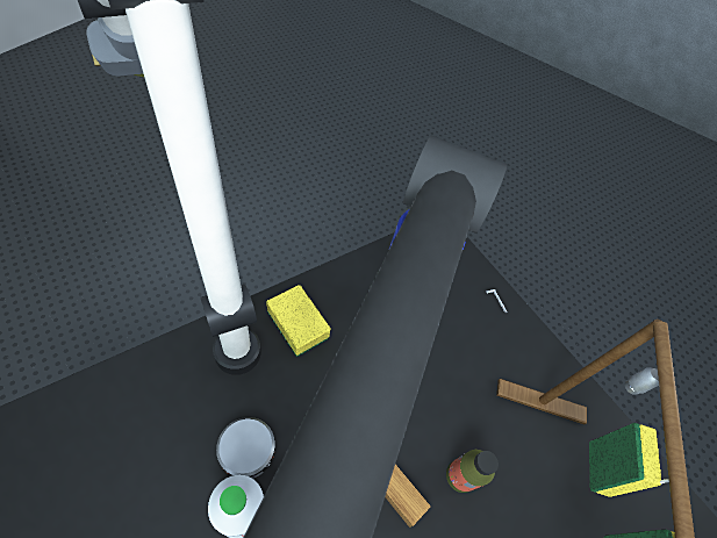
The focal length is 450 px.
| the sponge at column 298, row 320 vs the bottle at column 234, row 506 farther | the sponge |
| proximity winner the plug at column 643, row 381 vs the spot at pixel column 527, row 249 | the plug at column 643, row 381 |
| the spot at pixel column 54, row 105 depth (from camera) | 87.3 in |
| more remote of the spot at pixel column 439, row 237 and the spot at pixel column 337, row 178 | the spot at pixel column 337, row 178 |
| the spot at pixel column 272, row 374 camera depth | 30.2 in |
